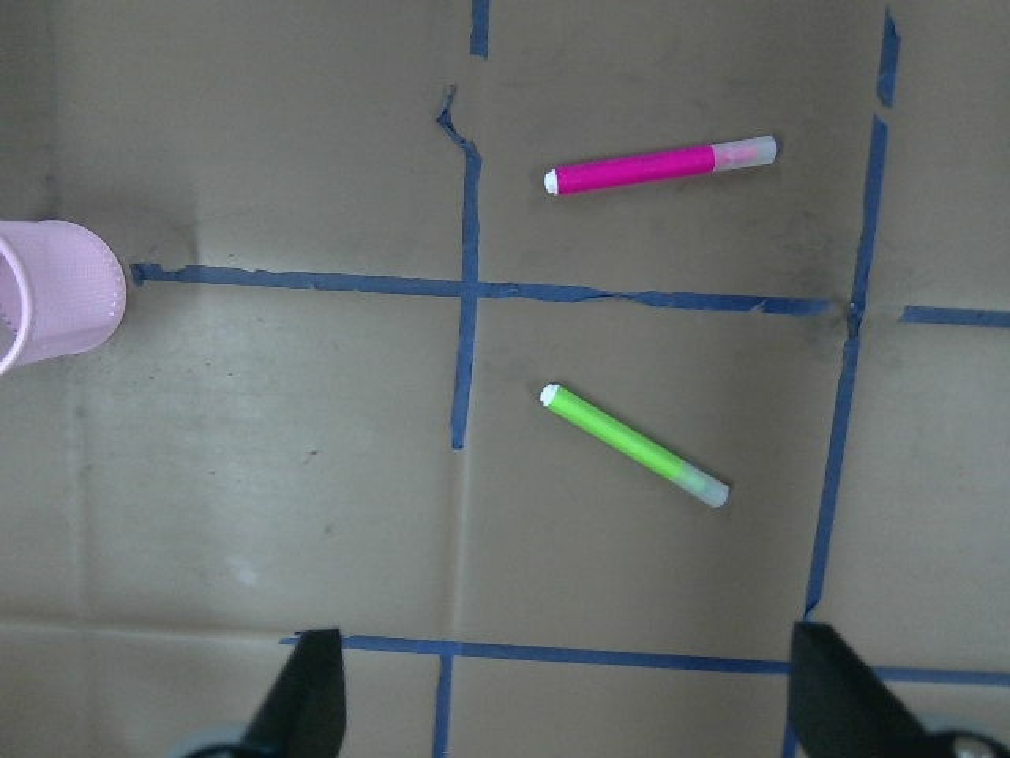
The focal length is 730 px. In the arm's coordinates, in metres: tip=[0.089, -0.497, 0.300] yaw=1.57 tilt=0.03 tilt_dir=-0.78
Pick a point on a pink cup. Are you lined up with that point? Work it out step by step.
Pink cup: at (60, 275)
Where the gripper would land: (538, 416)
Gap right in the picture ~ -0.252 m
Gap up in the picture ~ 0.092 m
Picture right, in the arm's axes = (cos(yaw), sin(yaw)) = (cos(1.57), sin(1.57)) = (0.001, 1.000)
Picture up, in the arm's axes = (-sin(yaw), cos(yaw)) = (-1.000, 0.001)
Move = gap right * picture right + gap up * picture up = -0.252 * (0.001, 1.000) + 0.092 * (-1.000, 0.001) = (-0.092, -0.252) m
Goal = tip + move = (0.089, -0.497) + (-0.092, -0.252) = (-0.003, -0.749) m
Distance to move = sqrt((-0.092)**2 + (-0.252)**2) = 0.268 m
Lined up (within 0.02 m)? 0.268 >= 0.02, so no
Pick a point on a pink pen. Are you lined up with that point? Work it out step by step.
Pink pen: at (654, 166)
Where the gripper would land: (538, 416)
Gap right in the picture ~ 0.069 m
Gap up in the picture ~ 0.149 m
Picture right, in the arm's axes = (cos(yaw), sin(yaw)) = (cos(1.57), sin(1.57)) = (0.001, 1.000)
Picture up, in the arm's axes = (-sin(yaw), cos(yaw)) = (-1.000, 0.001)
Move = gap right * picture right + gap up * picture up = 0.069 * (0.001, 1.000) + 0.149 * (-1.000, 0.001) = (-0.149, 0.069) m
Goal = tip + move = (0.089, -0.497) + (-0.149, 0.069) = (-0.060, -0.428) m
Distance to move = sqrt((-0.149)**2 + 0.069**2) = 0.164 m
Lined up (within 0.02 m)? 0.164 >= 0.02, so no
